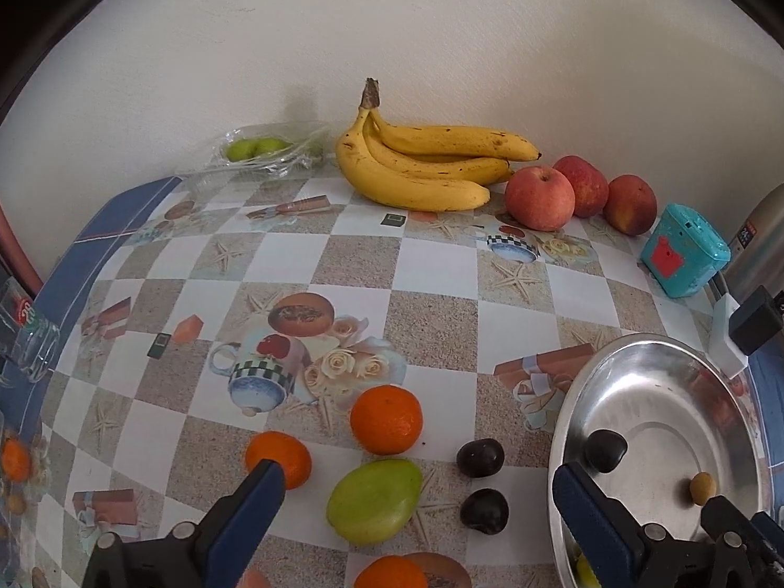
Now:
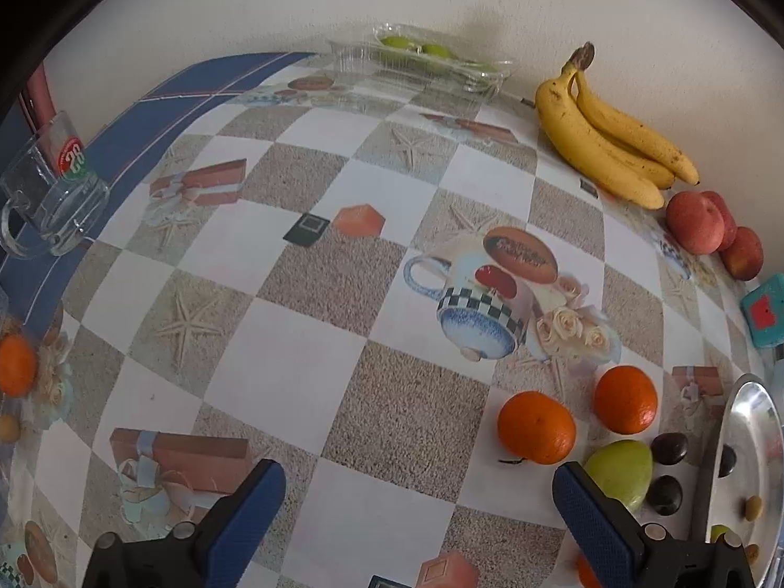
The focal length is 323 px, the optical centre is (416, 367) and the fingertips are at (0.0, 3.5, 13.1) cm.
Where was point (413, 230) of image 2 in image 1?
[219, 325]
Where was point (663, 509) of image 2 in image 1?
[482, 527]
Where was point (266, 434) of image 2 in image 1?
[140, 484]
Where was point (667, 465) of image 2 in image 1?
[482, 477]
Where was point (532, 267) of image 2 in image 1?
[308, 323]
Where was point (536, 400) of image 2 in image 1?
[267, 439]
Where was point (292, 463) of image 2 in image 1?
[153, 501]
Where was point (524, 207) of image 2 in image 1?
[310, 269]
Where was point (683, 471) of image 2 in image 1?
[524, 477]
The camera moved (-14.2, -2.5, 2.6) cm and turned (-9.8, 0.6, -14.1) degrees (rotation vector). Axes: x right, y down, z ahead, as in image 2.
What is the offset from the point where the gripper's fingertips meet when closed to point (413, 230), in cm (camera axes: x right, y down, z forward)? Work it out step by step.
In image 1: (219, 325)
Lens distortion: too large to triangulate
Estimated depth ~ 18.3 cm
Right of the camera ~ -0.2 cm
Down from the camera ~ -8.3 cm
From the fingertips = (right, down, depth) - fingertips = (-0.2, -8.3, 18.3) - (0.0, 3.5, 13.1) = (-0.2, -11.8, 5.2) cm
Would the fingertips close on that exact spot? no
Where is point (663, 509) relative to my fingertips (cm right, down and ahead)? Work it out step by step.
In image 1: (482, 527)
Lens distortion: too large to triangulate
Estimated depth ~ 14.5 cm
Right of the camera ~ 15.6 cm
Down from the camera ~ 9.0 cm
From the fingertips = (right, down, depth) - fingertips = (15.6, 9.0, 14.5) - (0.0, 3.5, 13.1) = (15.6, 5.5, 1.4) cm
Would the fingertips close on that exact spot? no
